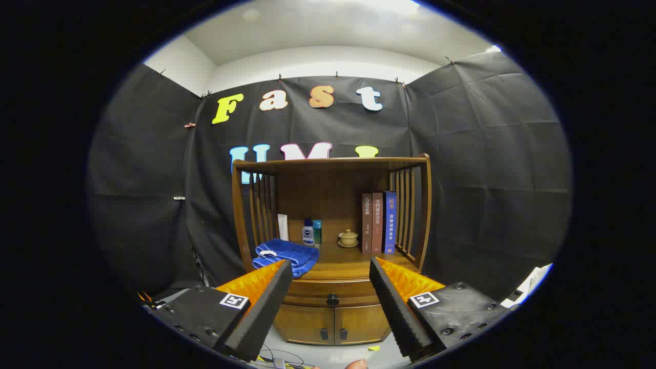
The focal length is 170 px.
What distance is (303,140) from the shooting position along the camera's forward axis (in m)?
1.152

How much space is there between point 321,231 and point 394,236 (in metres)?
0.304

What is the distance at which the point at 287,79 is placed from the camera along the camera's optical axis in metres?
1.172

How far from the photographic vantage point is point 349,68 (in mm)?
1246

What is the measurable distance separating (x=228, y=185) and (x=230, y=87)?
1.181m

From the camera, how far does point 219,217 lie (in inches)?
41.73

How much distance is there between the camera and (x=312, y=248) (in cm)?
55.0

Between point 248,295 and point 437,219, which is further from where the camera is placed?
point 437,219

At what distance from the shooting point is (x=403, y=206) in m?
0.607

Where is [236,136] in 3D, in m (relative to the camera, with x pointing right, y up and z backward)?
(-0.749, 0.493, -1.100)

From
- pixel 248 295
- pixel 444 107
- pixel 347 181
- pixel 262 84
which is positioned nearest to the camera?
pixel 248 295

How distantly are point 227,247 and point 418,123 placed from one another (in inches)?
74.27

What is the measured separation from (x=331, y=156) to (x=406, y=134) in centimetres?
66.6

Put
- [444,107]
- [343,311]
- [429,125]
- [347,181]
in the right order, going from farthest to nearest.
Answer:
[429,125]
[444,107]
[347,181]
[343,311]

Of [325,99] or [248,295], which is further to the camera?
[325,99]

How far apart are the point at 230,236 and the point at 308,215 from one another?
768 mm

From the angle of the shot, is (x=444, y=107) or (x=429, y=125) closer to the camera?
(x=444, y=107)

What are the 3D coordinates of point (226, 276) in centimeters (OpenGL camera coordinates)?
(-87.0, -80.7, -100.8)

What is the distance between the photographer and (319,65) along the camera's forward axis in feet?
4.025

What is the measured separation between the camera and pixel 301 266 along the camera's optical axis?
0.460 m

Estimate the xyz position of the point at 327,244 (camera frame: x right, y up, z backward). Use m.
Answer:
(-0.020, -0.275, -0.729)

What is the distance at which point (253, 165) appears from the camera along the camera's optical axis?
0.433m

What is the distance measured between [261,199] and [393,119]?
1220mm
